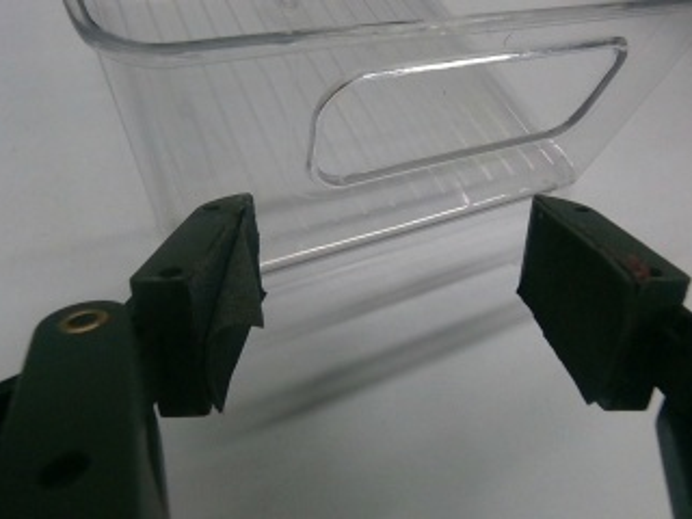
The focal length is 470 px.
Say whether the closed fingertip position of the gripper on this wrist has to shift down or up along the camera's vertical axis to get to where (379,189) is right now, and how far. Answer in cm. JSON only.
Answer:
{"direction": "up", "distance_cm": 2.0}

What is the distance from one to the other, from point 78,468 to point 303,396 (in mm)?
79

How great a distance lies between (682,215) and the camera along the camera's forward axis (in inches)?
7.31

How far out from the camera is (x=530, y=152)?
18.9 centimetres

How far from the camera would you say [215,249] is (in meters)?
0.083

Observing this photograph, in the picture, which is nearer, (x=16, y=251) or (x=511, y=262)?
(x=16, y=251)

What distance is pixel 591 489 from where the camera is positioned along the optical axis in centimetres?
12.8

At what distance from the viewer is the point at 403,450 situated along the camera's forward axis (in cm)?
12.6

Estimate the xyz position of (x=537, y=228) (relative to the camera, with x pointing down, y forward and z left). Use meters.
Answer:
(-0.007, 0.101, -0.042)

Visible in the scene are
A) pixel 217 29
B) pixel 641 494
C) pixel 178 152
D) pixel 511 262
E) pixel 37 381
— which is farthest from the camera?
pixel 217 29

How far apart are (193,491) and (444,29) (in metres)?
0.118

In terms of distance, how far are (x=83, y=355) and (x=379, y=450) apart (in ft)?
0.272

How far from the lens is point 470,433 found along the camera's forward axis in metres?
0.131

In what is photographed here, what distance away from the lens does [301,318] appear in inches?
5.57

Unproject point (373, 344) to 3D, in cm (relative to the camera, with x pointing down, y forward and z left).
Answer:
(2.6, 14.0, -0.8)

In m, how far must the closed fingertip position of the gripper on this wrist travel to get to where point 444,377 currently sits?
0.054

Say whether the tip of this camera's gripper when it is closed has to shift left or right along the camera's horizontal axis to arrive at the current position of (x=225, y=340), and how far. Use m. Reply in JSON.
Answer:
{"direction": "left", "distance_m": 0.033}

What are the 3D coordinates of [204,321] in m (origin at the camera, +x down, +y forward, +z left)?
(0.010, 0.079, 0.023)

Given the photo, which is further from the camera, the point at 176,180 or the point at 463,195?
the point at 463,195

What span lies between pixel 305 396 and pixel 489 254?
80 mm

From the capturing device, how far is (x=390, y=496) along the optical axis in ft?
0.394

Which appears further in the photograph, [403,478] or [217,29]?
[217,29]

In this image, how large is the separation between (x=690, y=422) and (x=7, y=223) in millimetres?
172

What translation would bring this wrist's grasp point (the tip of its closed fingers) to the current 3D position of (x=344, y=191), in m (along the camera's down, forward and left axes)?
(-0.019, 0.056, 0.011)

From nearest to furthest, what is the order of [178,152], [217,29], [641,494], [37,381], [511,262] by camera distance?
[37,381] < [178,152] < [641,494] < [511,262] < [217,29]

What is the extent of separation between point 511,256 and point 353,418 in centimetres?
8.0

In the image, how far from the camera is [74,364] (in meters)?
0.066
